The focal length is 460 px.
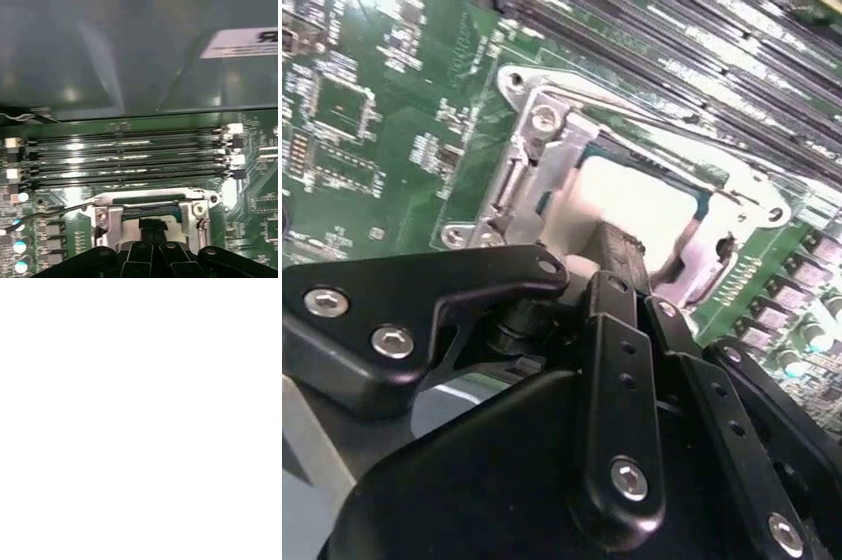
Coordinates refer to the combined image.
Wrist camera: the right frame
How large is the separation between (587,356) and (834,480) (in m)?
0.055

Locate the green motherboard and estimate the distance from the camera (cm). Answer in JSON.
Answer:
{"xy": [361, 116], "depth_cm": 14.5}

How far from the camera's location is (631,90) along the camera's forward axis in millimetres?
134

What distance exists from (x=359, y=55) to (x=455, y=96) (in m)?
0.029

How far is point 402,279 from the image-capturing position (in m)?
0.087

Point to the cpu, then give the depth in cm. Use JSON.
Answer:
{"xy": [636, 200], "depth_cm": 14.6}

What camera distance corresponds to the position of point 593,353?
3.54 inches

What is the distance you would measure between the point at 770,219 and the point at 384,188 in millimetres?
131

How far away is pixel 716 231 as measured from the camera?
15.1 cm

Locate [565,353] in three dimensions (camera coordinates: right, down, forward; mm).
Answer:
(1, 18, 114)

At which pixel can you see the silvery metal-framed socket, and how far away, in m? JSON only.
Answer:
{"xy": [525, 157], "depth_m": 0.142}

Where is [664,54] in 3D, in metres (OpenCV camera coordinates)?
(0.029, -0.064, 0.128)

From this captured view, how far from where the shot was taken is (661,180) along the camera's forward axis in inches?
5.66

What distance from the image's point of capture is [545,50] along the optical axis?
0.131m

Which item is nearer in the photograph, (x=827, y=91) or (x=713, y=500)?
(x=713, y=500)

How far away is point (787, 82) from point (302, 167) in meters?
0.155

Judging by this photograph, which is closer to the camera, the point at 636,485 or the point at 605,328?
the point at 636,485

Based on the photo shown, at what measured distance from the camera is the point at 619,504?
6.1cm

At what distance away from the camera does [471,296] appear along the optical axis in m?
0.094

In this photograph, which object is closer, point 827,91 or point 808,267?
point 827,91
